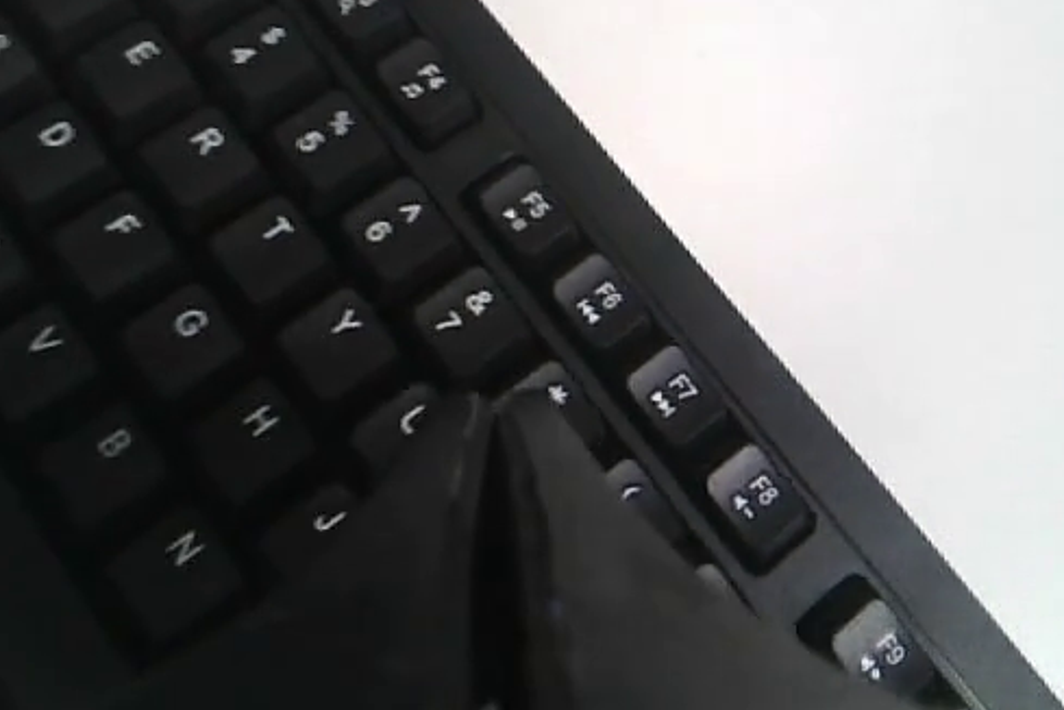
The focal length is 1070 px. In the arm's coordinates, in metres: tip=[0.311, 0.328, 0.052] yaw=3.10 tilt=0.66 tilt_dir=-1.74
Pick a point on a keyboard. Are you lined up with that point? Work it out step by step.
Keyboard: at (177, 179)
Spot straight below the gripper: (451, 529)
Offset right in the picture ≈ -0.045 m
Offset up in the picture ≈ 0.054 m
Picture right, in the arm's axes = (cos(yaw), sin(yaw)) = (cos(3.10), sin(3.10)) = (-0.999, 0.042)
Picture up, in the arm's axes = (-sin(yaw), cos(yaw)) = (-0.042, -0.999)
Move = offset right × picture right + offset up × picture up = -0.045 × (-0.999, 0.042) + 0.054 × (-0.042, -0.999) = (0.043, -0.056) m
Target = tip + move = (0.311, 0.328) + (0.043, -0.056) = (0.354, 0.272) m
Length of the move = √(0.043² + (-0.056)²) = 0.071 m
Lined up (within 0.02 m)? 0.071 ≥ 0.02, so no
